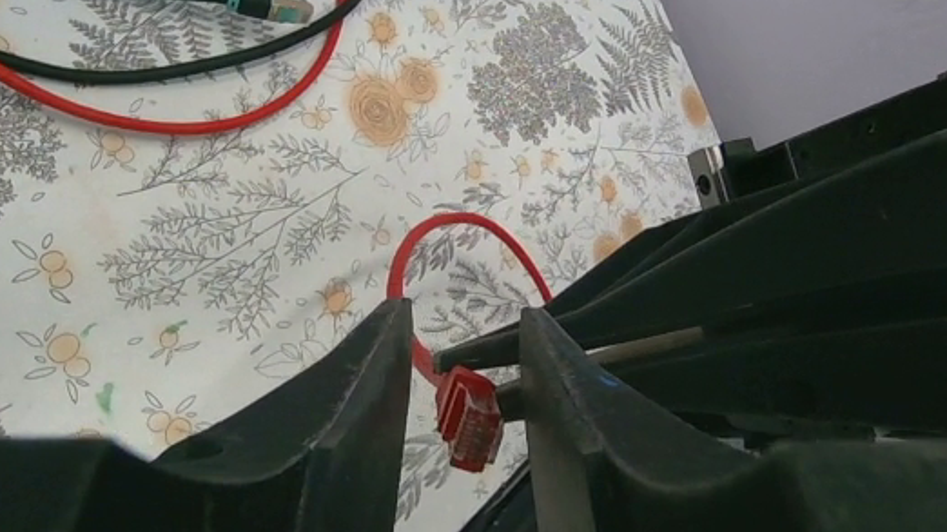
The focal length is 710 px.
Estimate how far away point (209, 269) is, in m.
0.342
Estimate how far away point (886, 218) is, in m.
0.122
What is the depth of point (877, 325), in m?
0.127
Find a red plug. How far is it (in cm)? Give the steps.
Location: (470, 422)
Edges: (470, 371), (470, 471)
Size in pixels = 471 - 371 = 100 px
Physical size ≈ 2.2 cm
Depth = focal length · physical size / size in pixels = 710 · 2.2 / 100 = 15.6 cm
